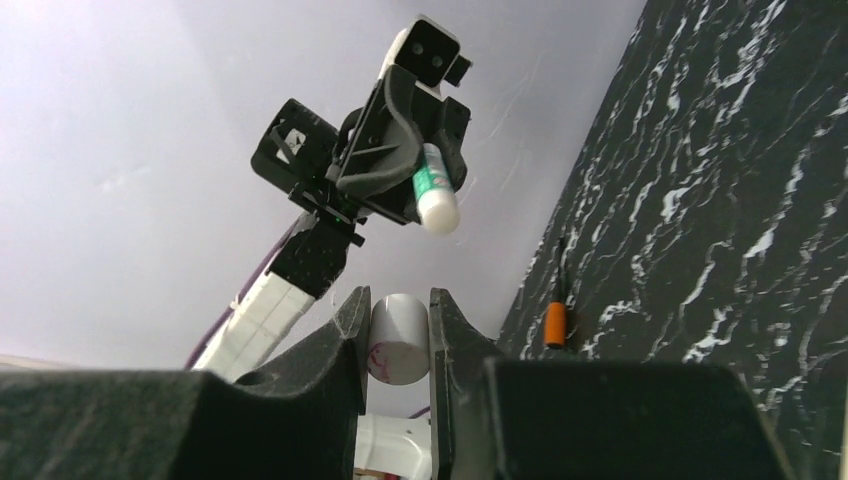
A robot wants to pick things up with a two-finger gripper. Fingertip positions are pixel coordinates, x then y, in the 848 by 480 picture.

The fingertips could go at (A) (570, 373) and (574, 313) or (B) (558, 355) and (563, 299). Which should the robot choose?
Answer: B

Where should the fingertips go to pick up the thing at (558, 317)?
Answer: [[558, 358], [563, 296]]

